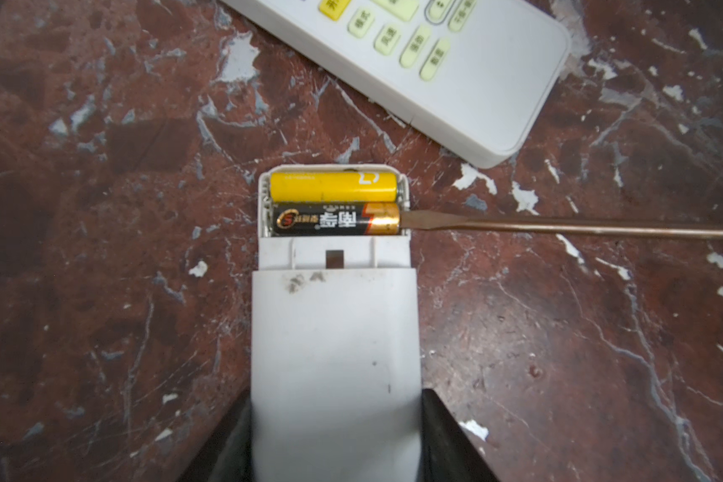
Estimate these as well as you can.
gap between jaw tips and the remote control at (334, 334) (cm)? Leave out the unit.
2.7
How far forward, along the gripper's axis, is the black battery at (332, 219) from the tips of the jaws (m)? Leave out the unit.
0.028
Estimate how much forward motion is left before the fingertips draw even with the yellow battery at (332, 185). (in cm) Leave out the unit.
3.3
